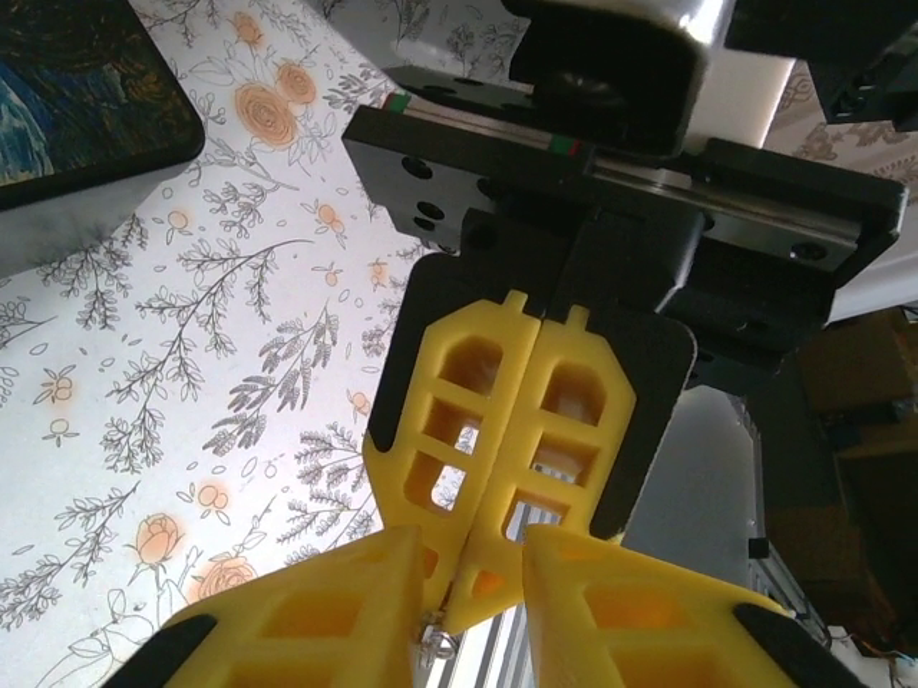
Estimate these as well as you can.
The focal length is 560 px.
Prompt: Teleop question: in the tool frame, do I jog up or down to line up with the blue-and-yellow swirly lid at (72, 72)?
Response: Up

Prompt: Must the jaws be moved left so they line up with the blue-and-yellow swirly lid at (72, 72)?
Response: Yes

